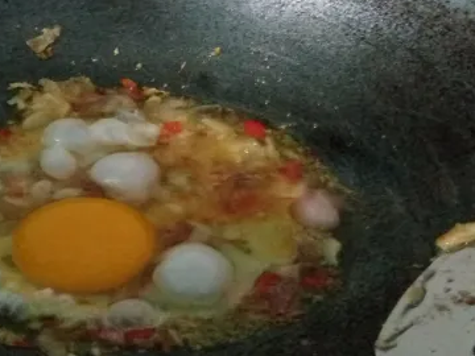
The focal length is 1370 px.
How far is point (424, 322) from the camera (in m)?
0.362
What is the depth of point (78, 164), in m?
0.471
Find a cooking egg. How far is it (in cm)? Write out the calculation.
Pixel: (83, 244)
Edges: (12, 249), (155, 240)
Span in the image = √((155 - 12)² + (249 - 240)²) = 143 px
True span ≈ 4.6 cm
Depth = focal length · true span / span in the image = 1370 · 4.6 / 143 = 44.1 cm
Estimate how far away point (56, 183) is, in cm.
46.5
